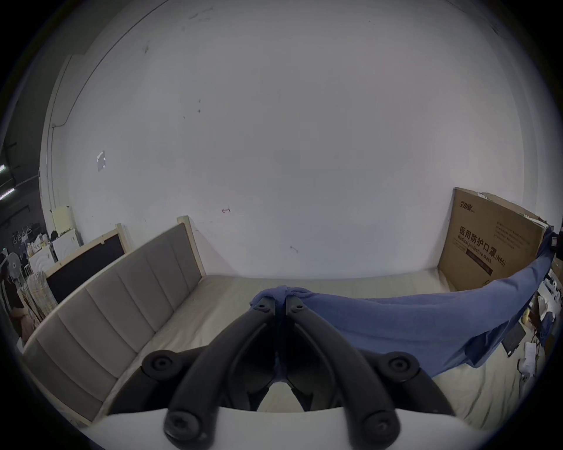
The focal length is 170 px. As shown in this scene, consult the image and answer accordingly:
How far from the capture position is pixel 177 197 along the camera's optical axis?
0.830 meters

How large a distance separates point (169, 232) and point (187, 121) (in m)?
0.589

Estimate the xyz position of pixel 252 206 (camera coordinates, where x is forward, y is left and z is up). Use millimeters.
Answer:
(785, 140, 94)

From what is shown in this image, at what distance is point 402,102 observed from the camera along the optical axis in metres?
0.489

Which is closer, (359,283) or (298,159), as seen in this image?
(298,159)

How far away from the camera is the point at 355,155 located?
2.080 ft

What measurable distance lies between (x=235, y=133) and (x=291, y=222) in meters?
0.496

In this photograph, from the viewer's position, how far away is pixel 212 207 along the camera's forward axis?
820 millimetres

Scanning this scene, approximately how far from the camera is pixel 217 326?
1.903 ft

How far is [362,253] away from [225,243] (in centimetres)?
73.3

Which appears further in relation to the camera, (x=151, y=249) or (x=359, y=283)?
(x=359, y=283)

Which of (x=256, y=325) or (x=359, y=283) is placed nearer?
(x=256, y=325)

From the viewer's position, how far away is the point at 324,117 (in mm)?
596

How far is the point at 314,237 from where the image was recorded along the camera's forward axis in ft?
2.602

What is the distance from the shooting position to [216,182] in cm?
77.0

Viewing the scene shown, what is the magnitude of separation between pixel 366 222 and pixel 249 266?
2.177ft

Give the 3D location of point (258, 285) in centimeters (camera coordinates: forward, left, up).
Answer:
(83.9, 12.5, -31.7)

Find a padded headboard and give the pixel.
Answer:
(123, 289)
